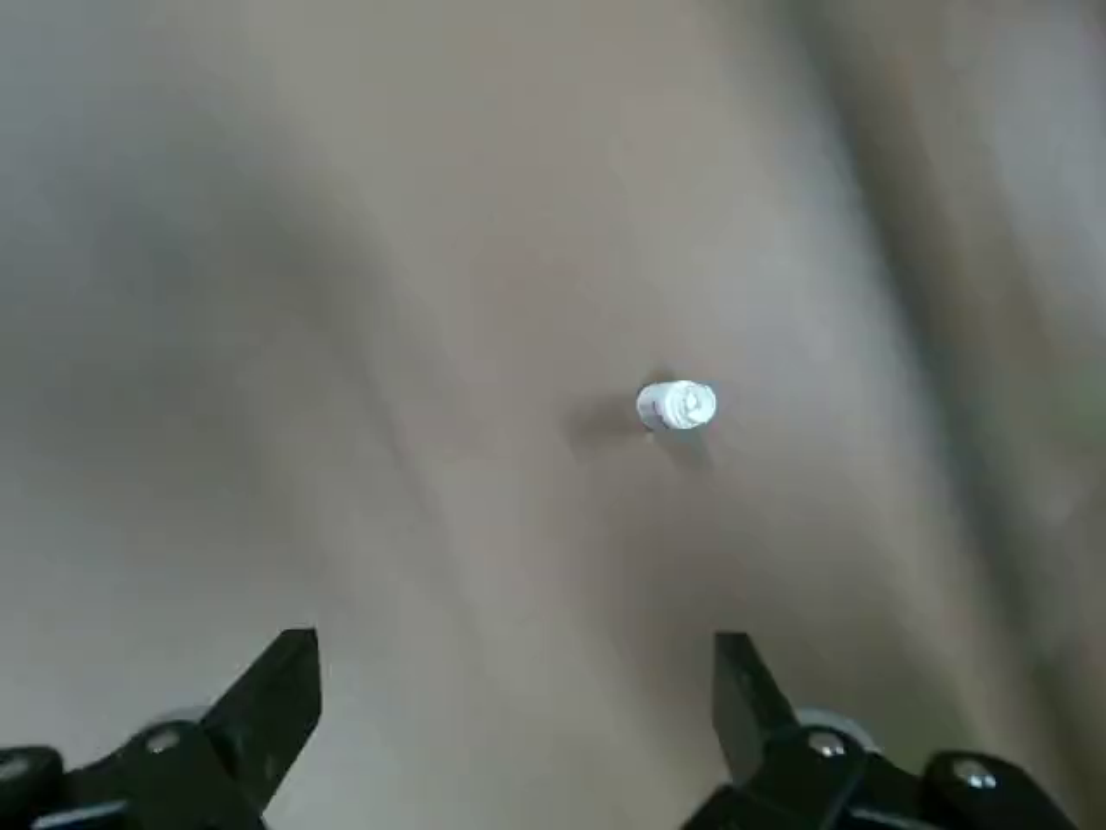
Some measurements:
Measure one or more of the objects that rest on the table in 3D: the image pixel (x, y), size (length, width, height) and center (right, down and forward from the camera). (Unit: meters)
- small white bottle: [680, 403], [0.033, 0.032, 0.055], [0.083, -0.006, 0.473] m

